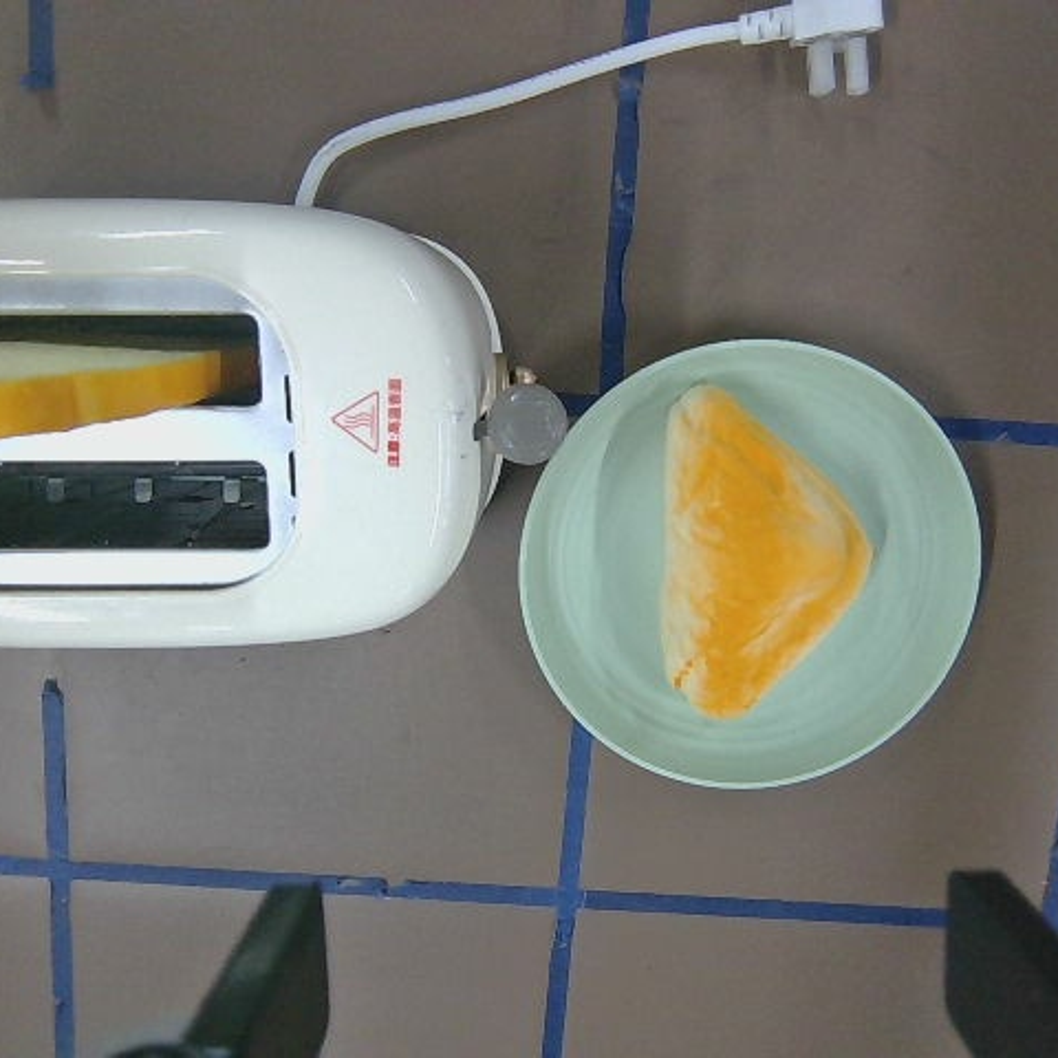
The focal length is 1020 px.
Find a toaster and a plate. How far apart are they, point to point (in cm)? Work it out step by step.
Toaster: pixel (307, 505), depth ≈ 29.5 cm
Plate: pixel (596, 541), depth ≈ 45.1 cm
Gap in the image plane ≈ 9.1 cm
Depth gap = 45.1 - 29.5 = 15.6 cm
Distance = √(gap in the image plane² + depth gap²) = √(9.1² + 15.6²) = 18.1 cm
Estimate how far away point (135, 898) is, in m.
0.49
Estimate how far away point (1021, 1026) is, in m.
0.12
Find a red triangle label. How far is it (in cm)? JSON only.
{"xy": [360, 419], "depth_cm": 28.9}
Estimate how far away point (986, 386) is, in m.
0.45
